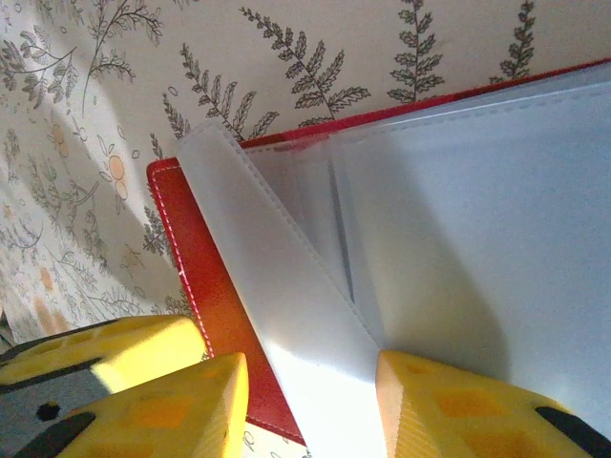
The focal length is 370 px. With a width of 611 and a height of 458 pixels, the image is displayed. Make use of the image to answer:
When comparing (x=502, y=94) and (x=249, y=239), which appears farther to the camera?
(x=249, y=239)

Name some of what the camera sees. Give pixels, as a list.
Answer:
- clear sleeve (286, 287)

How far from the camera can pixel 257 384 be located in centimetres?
13.3

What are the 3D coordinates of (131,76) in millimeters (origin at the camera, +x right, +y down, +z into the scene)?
(-66, -57, 139)

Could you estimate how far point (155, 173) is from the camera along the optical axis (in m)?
0.12

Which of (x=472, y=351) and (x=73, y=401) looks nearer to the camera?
(x=472, y=351)

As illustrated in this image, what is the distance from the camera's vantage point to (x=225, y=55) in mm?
107

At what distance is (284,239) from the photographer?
3.70 inches

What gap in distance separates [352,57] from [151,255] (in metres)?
0.12

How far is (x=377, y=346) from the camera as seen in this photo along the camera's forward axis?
0.09m

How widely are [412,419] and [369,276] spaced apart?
32mm

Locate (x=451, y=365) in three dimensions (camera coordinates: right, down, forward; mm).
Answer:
(32, 31, 83)

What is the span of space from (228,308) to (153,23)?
3.91 inches

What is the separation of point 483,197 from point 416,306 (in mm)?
28

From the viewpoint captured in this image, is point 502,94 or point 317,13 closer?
point 502,94

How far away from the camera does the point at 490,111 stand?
0.06 meters

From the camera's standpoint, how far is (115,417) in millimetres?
63

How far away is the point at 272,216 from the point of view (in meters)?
0.09
